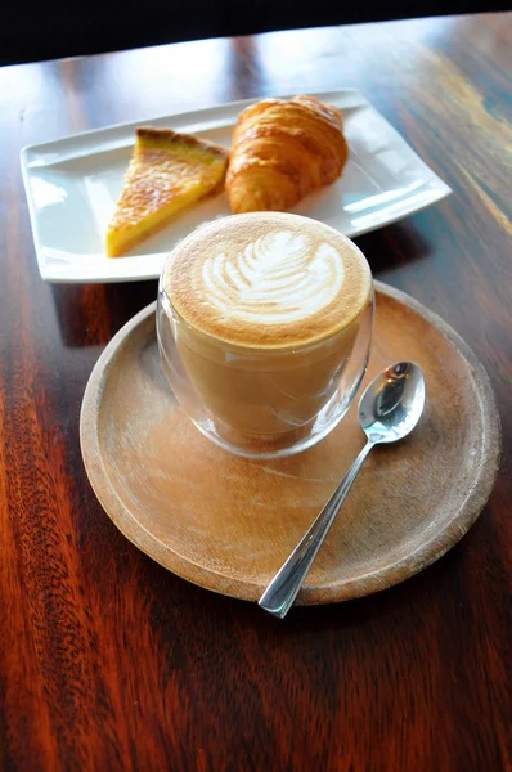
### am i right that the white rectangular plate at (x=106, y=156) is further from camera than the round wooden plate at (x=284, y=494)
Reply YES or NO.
YES

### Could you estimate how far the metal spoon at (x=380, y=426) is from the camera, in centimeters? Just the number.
39.7

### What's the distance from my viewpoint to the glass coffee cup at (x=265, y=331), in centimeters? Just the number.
35.5

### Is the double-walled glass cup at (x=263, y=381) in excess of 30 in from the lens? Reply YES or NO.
NO

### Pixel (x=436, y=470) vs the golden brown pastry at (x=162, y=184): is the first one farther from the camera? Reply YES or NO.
NO

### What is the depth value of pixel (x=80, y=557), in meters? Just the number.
0.353

